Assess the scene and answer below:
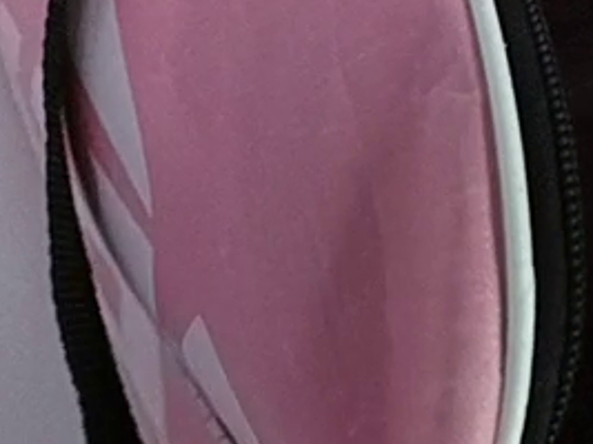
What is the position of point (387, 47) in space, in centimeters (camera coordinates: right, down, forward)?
(1.2, -2.4, 10.3)

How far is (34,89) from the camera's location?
0.252 m

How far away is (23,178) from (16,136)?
18mm

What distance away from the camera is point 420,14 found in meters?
0.098

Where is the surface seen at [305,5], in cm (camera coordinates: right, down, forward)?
(0.1, -3.4, 11.8)

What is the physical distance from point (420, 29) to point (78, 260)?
0.165 metres

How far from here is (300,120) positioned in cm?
11.9

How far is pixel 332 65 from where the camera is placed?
112 mm

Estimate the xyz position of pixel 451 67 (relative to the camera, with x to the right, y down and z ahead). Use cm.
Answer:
(1.9, -2.0, 9.3)

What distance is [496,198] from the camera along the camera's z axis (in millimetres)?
86

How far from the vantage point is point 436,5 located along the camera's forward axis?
96 mm

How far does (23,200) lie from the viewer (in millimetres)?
251

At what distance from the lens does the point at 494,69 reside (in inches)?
3.50

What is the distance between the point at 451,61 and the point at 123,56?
104mm

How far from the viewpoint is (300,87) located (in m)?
0.119
